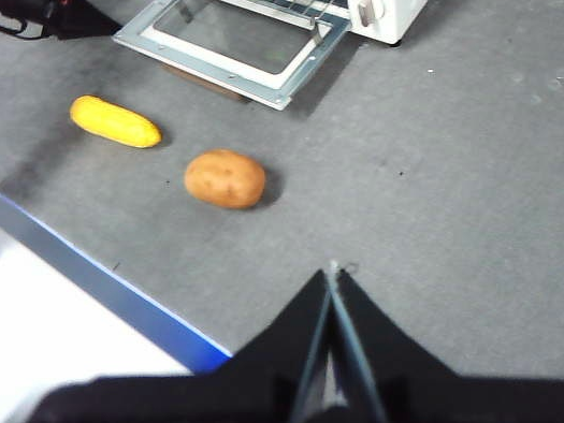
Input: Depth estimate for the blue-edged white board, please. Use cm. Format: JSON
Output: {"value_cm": 52.7}
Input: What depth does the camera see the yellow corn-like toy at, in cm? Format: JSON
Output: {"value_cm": 59.5}
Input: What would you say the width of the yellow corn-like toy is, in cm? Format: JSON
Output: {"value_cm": 4.3}
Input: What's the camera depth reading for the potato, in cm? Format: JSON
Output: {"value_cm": 50.9}
